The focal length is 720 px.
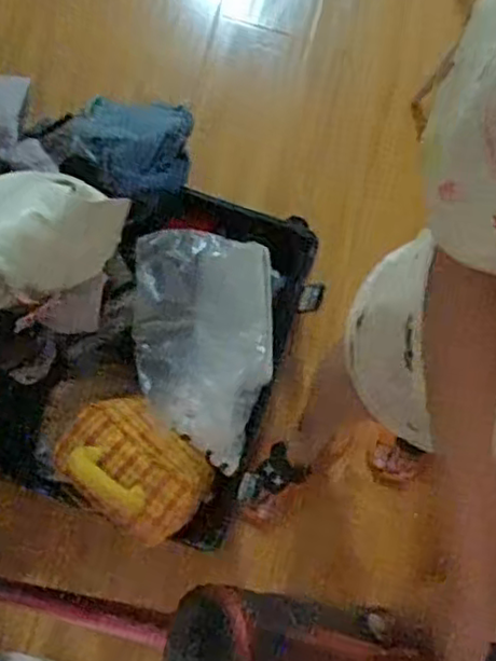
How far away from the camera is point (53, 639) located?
1.20m

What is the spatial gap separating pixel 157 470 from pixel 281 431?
26.4 centimetres

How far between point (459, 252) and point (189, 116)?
0.97 meters

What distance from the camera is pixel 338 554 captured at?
127.9 cm

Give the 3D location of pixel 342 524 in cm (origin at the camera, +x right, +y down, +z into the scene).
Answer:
(16.7, 34.4, 127.7)

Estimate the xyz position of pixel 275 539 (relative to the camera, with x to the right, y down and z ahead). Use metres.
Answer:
(0.048, 0.371, 1.272)

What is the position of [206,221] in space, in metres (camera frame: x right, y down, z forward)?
(-0.069, -0.180, 1.189)

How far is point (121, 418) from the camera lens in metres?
1.07

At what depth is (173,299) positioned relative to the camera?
109.5cm

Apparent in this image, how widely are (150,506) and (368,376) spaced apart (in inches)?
19.02

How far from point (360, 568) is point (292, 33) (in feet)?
3.31

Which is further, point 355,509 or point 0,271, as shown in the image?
point 355,509

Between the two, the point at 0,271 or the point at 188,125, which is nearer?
the point at 0,271

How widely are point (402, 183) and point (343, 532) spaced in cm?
71.5

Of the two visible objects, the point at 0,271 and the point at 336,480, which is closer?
the point at 0,271

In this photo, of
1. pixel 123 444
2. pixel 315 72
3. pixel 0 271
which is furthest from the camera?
pixel 315 72

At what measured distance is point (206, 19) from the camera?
1.56 m

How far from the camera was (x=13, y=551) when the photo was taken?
3.928ft

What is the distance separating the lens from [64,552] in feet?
3.94

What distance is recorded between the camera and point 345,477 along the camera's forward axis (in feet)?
4.19

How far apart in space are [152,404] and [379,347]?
516 mm

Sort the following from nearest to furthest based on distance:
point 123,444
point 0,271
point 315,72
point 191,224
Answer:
point 0,271 → point 123,444 → point 191,224 → point 315,72

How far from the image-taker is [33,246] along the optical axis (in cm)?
93.7
